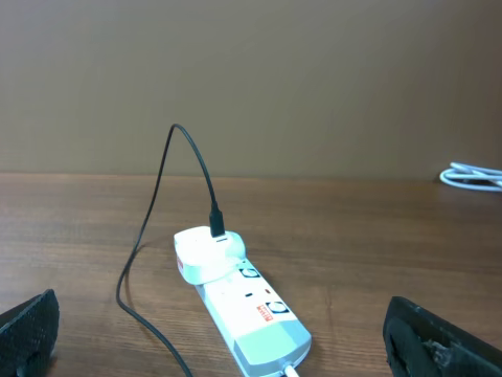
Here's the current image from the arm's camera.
Operator: Along the approach axis, how far is the white plug block near column 209, row 256 ahead of the jaws?
Robot: It's 0.206 m.
Operator: Find the left/right offset of the white plug block near column 209, row 256 relative to the tips of the gripper.
Robot: 0.013 m left, approximately.
